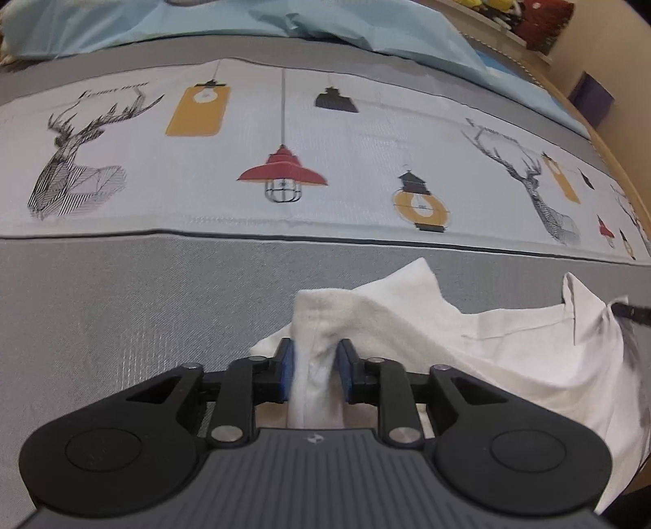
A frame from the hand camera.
How much distance separates the camera from the bed cover near (122,309)? Don't use digits.
Answer: Eighteen centimetres
which is deeper the white garment near (468,349) or pixel (482,455)
Answer: The white garment near (468,349)
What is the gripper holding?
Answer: white cloth
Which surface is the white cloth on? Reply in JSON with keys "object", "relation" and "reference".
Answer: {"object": "white cloth", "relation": "on", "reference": "grey fabric surface"}
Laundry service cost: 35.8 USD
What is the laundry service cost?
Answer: 35.8 USD
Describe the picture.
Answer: A black gripper grasps a white cloth over a grey surface with a white band printed with deer heads and hanging lamps, and light blue fabric lies at the far side.
